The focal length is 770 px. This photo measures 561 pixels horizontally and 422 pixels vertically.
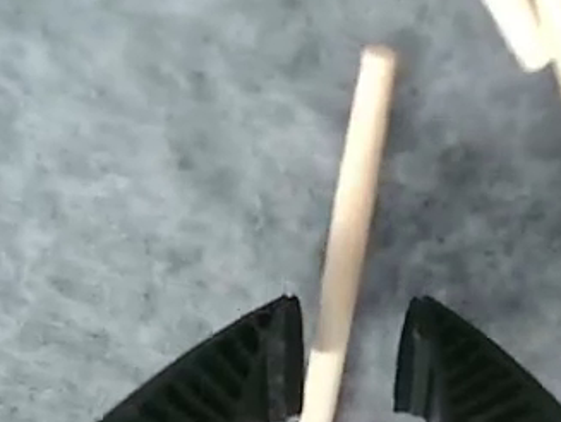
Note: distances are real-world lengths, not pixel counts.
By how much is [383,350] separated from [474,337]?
0.03 m

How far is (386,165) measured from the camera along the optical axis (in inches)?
4.58

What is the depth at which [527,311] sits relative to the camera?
12.5 centimetres

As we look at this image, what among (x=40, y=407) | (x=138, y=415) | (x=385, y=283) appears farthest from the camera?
(x=40, y=407)

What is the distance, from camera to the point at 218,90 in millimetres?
114

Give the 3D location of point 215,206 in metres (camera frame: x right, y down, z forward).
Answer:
(-0.010, -0.001, 0.124)

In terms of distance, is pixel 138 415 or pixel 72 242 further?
pixel 72 242

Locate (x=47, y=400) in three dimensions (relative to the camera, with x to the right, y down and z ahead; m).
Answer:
(-0.043, 0.035, 0.149)

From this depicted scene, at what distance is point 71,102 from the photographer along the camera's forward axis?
11.8cm

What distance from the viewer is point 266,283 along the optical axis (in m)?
0.13

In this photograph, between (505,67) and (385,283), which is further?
(385,283)

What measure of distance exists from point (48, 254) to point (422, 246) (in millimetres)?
61

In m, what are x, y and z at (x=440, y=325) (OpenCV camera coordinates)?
(0.024, 0.017, 0.115)

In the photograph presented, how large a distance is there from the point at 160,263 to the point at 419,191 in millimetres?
44

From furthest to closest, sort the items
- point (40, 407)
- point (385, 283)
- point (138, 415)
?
point (40, 407)
point (385, 283)
point (138, 415)

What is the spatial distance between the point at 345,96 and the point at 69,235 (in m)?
0.05

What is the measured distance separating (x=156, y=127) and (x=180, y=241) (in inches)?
0.78

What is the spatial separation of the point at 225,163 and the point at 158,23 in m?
0.02

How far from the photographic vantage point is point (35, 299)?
0.14m

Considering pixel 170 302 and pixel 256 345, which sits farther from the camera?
pixel 170 302

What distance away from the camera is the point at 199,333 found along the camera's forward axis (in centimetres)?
13.7

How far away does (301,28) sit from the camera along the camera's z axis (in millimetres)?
108

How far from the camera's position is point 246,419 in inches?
4.18
